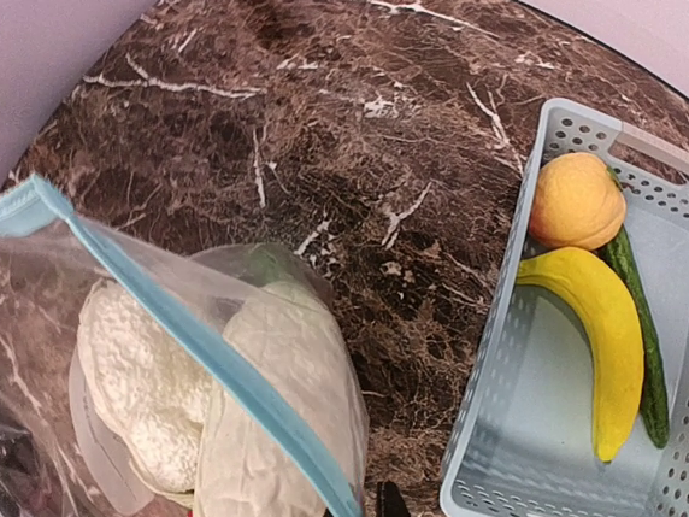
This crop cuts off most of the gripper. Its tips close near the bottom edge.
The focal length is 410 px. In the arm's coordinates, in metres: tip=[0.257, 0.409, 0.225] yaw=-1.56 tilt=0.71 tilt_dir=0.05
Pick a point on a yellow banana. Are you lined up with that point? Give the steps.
Yellow banana: at (573, 274)
Where the gripper would land if it went straight down: (380, 433)
Error right in the image ≈ 0.134 m
Error up in the image ≈ 0.103 m
Image right, in the arm's axes = (cos(yaw), sin(yaw)) = (cos(-1.56), sin(-1.56)) = (0.011, -1.000)
Image up, in the arm's axes = (-sin(yaw), cos(yaw)) = (1.000, 0.011)
Move = error right × image right + error up × image up = 0.134 × (0.011, -1.000) + 0.103 × (1.000, 0.011) = (0.104, -0.133) m
Goal = tip + move = (0.257, 0.409) + (0.104, -0.133) = (0.361, 0.276) m
Distance to move = √(0.104² + (-0.133)²) = 0.169 m
Lined up (within 0.02 m)? 0.169 ≥ 0.02, so no
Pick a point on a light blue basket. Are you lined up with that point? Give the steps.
Light blue basket: at (525, 481)
Where the gripper would land if it went straight down: (380, 433)
Error right in the image ≈ 0.111 m
Error up in the image ≈ -0.043 m
Image right, in the arm's axes = (cos(yaw), sin(yaw)) = (cos(-1.56), sin(-1.56)) = (0.011, -1.000)
Image up, in the arm's axes = (-sin(yaw), cos(yaw)) = (1.000, 0.011)
Move = error right × image right + error up × image up = 0.111 × (0.011, -1.000) + (-0.043) × (1.000, 0.011) = (-0.042, -0.111) m
Goal = tip + move = (0.257, 0.409) + (-0.042, -0.111) = (0.215, 0.298) m
Distance to move = √((-0.042)² + (-0.111)²) = 0.119 m
Lined up (within 0.02 m)? 0.119 ≥ 0.02, so no
